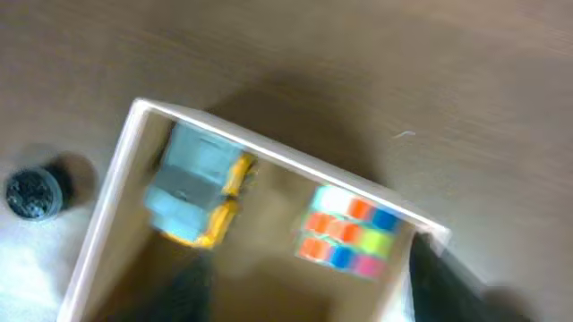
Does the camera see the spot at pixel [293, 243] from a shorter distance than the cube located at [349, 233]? No
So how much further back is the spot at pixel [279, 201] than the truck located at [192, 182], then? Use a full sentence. Taking the truck located at [192, 182] as the reference, the spot at pixel [279, 201] is farther away by 6.7 centimeters.
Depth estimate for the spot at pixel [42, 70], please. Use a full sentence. The spot at pixel [42, 70] has a depth from the camera of 27.6 centimeters.
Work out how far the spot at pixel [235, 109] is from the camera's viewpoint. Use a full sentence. Relative to the camera, the spot at pixel [235, 109] sits at a depth of 26.6 centimeters.
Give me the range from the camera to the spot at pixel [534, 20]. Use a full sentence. Seen from the camera, the spot at pixel [534, 20] lies at a depth of 24.1 centimeters.
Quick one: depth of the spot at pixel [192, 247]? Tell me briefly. The depth of the spot at pixel [192, 247] is 28.0 centimeters.
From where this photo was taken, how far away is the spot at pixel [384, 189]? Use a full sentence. From the viewpoint of this photo, the spot at pixel [384, 189] is 25.7 centimeters away.
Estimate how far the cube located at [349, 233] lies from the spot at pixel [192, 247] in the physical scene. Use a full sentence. The spot at pixel [192, 247] and the cube located at [349, 233] sit about 15.6 centimeters from each other.
